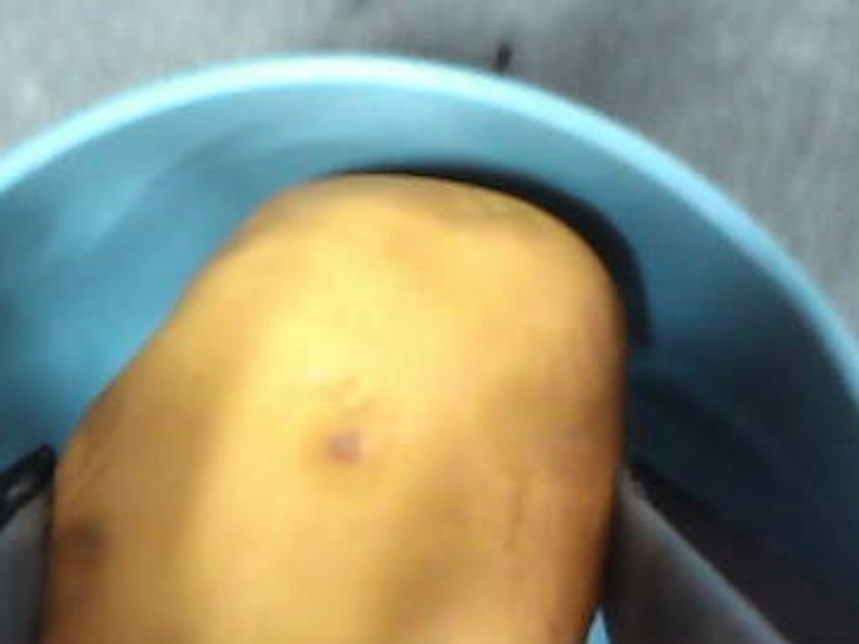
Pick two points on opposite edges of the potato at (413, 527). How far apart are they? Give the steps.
Real span ≈ 5.8 cm
Edges: (57, 493), (605, 546)
Apparent span = √((605 - 57)² + (546 - 493)²) = 551 px
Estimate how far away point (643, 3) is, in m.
0.168
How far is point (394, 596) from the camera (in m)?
0.097
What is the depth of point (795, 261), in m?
0.164
